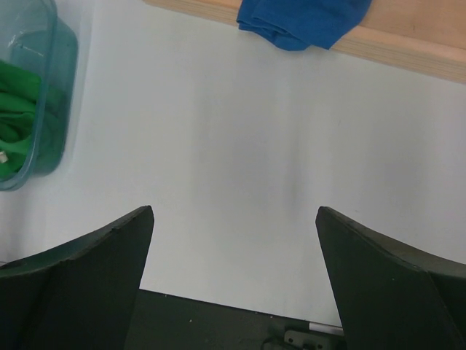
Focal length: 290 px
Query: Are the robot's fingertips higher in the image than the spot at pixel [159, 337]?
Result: Yes.
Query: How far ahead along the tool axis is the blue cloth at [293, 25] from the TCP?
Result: 30.8 centimetres.
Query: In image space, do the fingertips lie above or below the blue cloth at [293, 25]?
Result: Below.
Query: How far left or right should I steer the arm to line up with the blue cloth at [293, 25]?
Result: 7.7 centimetres right.
